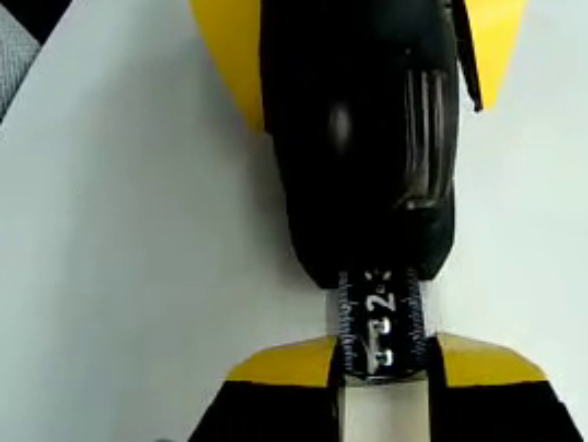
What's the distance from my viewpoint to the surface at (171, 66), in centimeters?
That's 20.8 cm.

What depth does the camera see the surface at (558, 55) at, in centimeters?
17.4 cm, roughly.

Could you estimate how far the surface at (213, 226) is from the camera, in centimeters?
The depth is 16.3 cm.

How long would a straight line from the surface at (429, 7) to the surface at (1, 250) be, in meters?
About 0.188 m, straight-line.

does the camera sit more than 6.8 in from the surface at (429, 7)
No.

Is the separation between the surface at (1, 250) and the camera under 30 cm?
Yes.

